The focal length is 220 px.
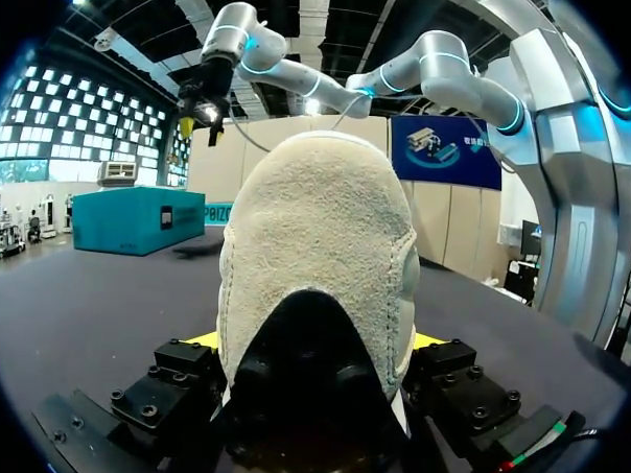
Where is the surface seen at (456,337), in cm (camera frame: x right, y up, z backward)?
(12.6, -8.9, -15.4)

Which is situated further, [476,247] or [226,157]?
[226,157]

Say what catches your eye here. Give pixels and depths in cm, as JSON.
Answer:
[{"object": "beige sneaker", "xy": [318, 226], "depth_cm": 6.0}]

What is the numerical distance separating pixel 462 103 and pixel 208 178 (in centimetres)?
264.5

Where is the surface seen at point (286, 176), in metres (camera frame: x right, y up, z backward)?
(-0.008, 0.017, -0.062)

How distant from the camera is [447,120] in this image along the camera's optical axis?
1509 mm

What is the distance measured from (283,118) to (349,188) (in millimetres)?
2533

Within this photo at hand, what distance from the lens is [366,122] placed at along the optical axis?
78.93 inches

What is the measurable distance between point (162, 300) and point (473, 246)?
281.9 cm

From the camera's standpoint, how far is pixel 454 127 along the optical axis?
1486mm

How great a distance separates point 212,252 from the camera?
17.37 inches

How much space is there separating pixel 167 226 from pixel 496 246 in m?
3.149

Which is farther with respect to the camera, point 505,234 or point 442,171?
point 505,234

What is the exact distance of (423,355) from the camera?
6.6 cm

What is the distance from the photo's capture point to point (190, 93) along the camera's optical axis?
0.293 metres

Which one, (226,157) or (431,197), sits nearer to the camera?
(431,197)

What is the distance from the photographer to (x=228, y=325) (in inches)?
2.35

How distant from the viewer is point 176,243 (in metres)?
0.495
